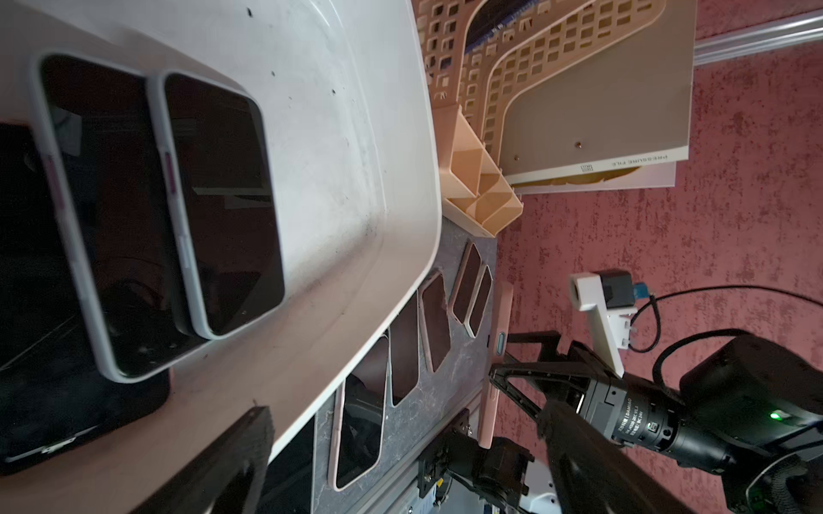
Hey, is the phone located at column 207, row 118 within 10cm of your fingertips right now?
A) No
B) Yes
A) No
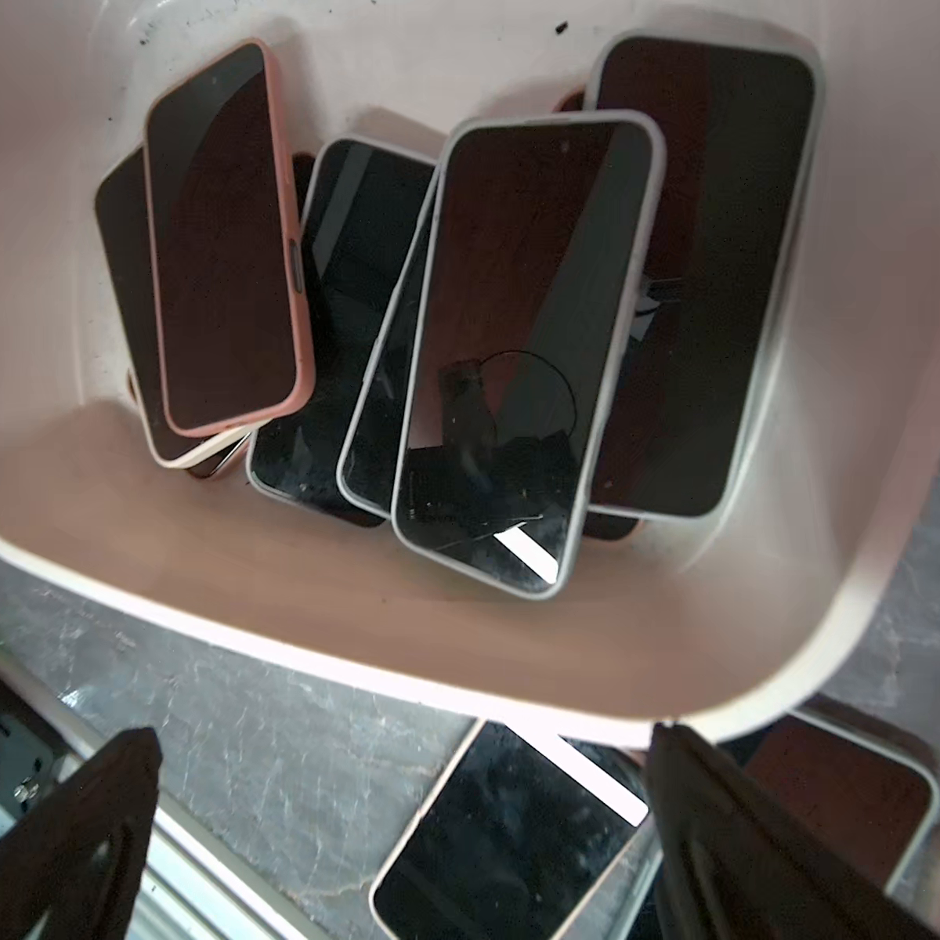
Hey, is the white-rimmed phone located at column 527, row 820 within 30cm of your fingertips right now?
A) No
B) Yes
B) Yes
